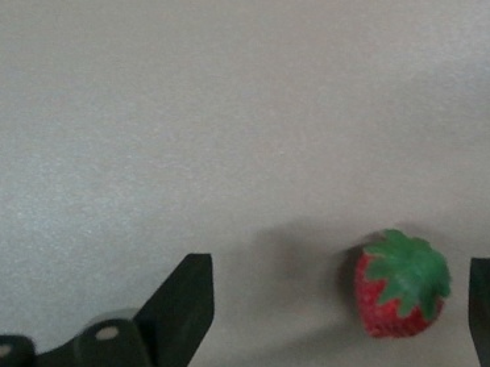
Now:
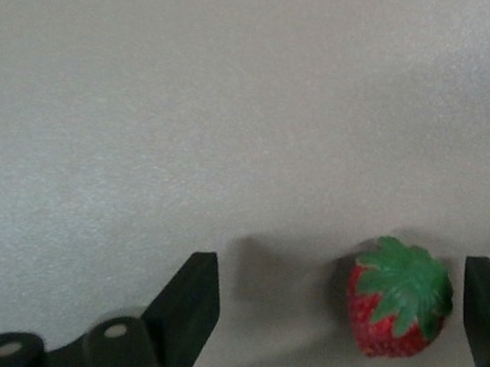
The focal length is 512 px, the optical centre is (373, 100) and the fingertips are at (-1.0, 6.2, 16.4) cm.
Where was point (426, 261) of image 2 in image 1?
[427, 251]
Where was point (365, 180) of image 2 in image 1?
[371, 178]
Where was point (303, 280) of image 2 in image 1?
[315, 269]
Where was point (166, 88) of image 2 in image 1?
[189, 93]
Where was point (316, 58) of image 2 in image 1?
[327, 66]
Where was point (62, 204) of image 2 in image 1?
[95, 199]
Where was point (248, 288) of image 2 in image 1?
[264, 276]
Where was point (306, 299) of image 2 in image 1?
[318, 285]
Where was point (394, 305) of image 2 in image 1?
[399, 290]
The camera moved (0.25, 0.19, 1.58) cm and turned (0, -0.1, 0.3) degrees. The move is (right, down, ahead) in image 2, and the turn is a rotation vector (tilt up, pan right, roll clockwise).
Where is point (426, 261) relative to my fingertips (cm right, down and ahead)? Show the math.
Match in image 1: (427, 251)
Lens distortion: small
Without the rotation = (427, 251) rotated by (0, 0.1, -0.3) degrees = (429, 251)
Shift in y = 251 - 261 = -10 px
Pixels from centre = 251 - 100 = 151 px
Depth = (focal length · move down - pixels from centre · move ahead) / shift = (512 · 0.19 - 151 · 1.58) / (-10) = (97.28 - 238.58) / (-10) = -141.3 / (-10) = 14.1 cm
Right of the camera = (x - centre x) · depth / focal length = (426 - 373) · 14.1 / 512 = 1.5 cm
Down from the camera = (y - centre y) · depth / focal length = (261 - 100) · 14.1 / 512 = 4.4 cm
Offset = (right, down, depth) - fingertips = (1.5, 4.4, 14.1) - (-1.0, 6.2, 16.4) = (2.5, -1.8, -2.3) cm
Is that point where the fingertips would close? no
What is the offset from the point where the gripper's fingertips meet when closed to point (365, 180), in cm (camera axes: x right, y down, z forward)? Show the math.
Match in image 1: (371, 178)
Lens distortion: small
Without the rotation = (371, 178) rotated by (0, 0.1, -0.3) degrees = (372, 178)
Shift in x = 372 - 365 = 7 px, too small to triangulate
Depth by eye ≈ 16.4 cm
Right of the camera = (x - centre x) · depth / focal length = (365 - 373) · 16.4 / 512 = -0.3 cm
Down from the camera = (y - centre y) · depth / focal length = (180 - 100) · 16.4 / 512 = 2.6 cm
Offset = (right, down, depth) - fingertips = (-0.3, 2.6, 16.4) - (-1.0, 6.2, 16.4) = (0.7, -3.6, 0.0) cm
Is that point where the fingertips would close? no
